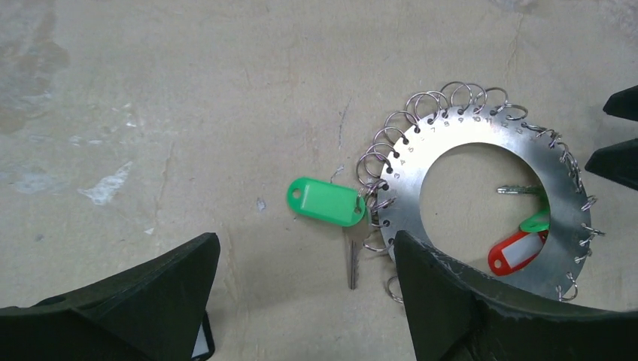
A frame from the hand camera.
closer: the green-tagged key @ (x=325, y=201) or the red tag @ (x=518, y=252): the green-tagged key
point (x=205, y=119) camera range: 19.6 cm
farther from viewpoint point (x=129, y=62) vs point (x=391, y=62): point (x=391, y=62)
closest to lens, point (x=142, y=241) or point (x=472, y=205): point (x=142, y=241)
Distance (the green-tagged key @ (x=325, y=201), the red tag @ (x=518, y=252)): 13.8 cm
